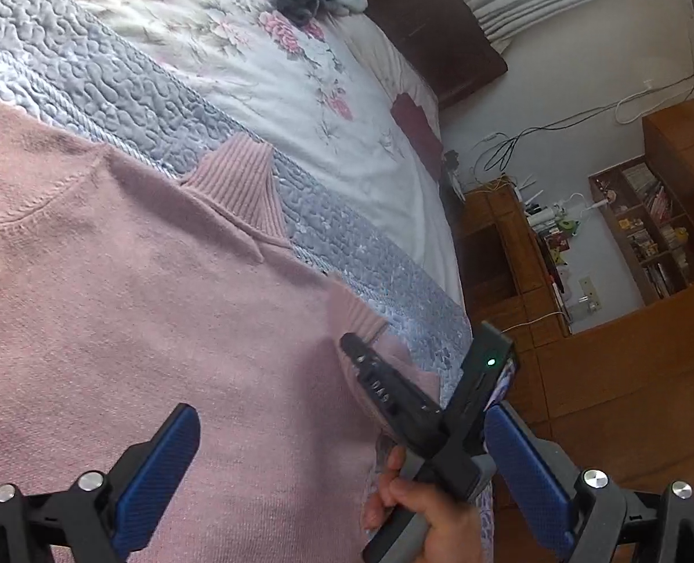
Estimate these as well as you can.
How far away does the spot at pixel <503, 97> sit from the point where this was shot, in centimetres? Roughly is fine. 173
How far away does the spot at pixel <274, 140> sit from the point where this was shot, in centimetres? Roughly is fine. 53
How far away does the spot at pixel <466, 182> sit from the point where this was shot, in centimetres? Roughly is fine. 224
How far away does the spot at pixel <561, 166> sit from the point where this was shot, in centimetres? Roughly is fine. 209
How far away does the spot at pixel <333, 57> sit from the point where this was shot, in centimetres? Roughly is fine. 85
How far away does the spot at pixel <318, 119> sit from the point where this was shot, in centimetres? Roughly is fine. 68
